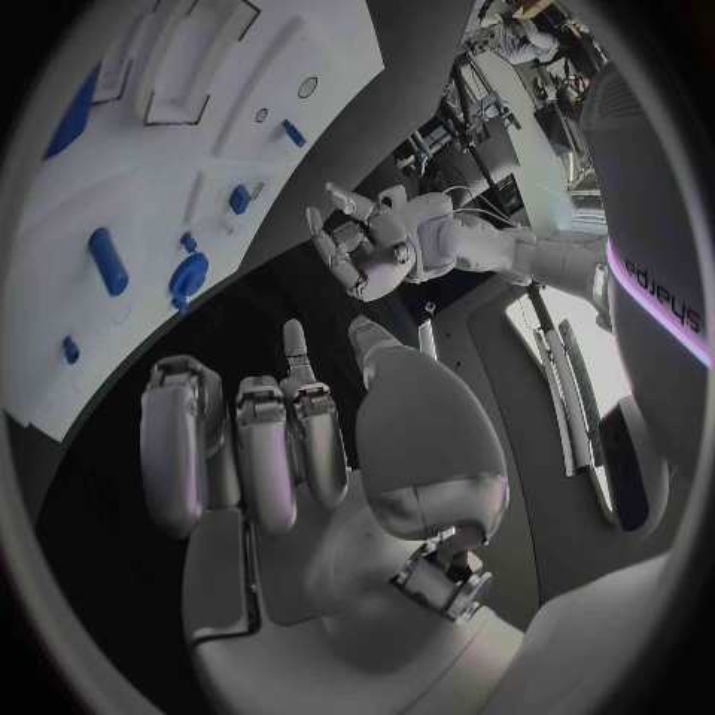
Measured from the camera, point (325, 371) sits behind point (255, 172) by 0.983 metres.
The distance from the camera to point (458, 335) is 2.654 metres.
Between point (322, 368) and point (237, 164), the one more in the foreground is point (237, 164).
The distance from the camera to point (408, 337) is 2.613 metres.
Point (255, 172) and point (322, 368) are 0.999 metres apart.
